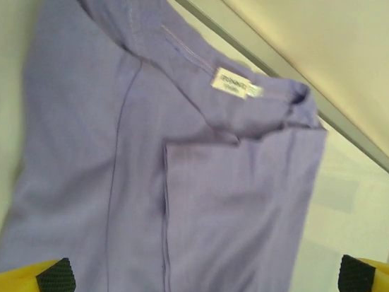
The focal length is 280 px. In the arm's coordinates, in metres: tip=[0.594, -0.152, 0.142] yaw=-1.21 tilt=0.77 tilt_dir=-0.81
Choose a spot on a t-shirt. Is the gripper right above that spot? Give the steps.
T-shirt: pixel (116, 199)
Spot straight below the gripper: (87, 203)
Error right in the picture: about 0.019 m
Error up in the picture: about -0.001 m
Picture right, in the arm's axes = (cos(yaw), sin(yaw)) = (cos(-1.21), sin(-1.21)) = (0.353, -0.936)
Picture up, in the arm's axes = (-sin(yaw), cos(yaw)) = (0.936, 0.353)
Move = error right * picture right + error up * picture up = 0.019 * (0.353, -0.936) + (-0.001) * (0.936, 0.353) = (0.006, -0.018) m
Goal = tip + move = (0.594, -0.152) + (0.006, -0.018) = (0.600, -0.170) m
Distance to move = sqrt(0.006^2 + (-0.018)^2) = 0.019 m
Lined up (within 0.02 m)? 0.019 < 0.02, so yes
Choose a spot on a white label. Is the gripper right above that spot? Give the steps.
White label: pixel (237, 84)
Spot straight below the gripper: (87, 203)
Error right in the picture: about 0.135 m
Error up in the picture: about 0.081 m
Picture right, in the arm's axes = (cos(yaw), sin(yaw)) = (cos(-1.21), sin(-1.21)) = (0.353, -0.936)
Picture up, in the arm's axes = (-sin(yaw), cos(yaw)) = (0.936, 0.353)
Move = error right * picture right + error up * picture up = 0.135 * (0.353, -0.936) + 0.081 * (0.936, 0.353) = (0.123, -0.098) m
Goal = tip + move = (0.594, -0.152) + (0.123, -0.098) = (0.717, -0.250) m
Distance to move = sqrt(0.123^2 + (-0.098)^2) = 0.157 m
Lined up (within 0.02 m)? 0.157 >= 0.02, so no
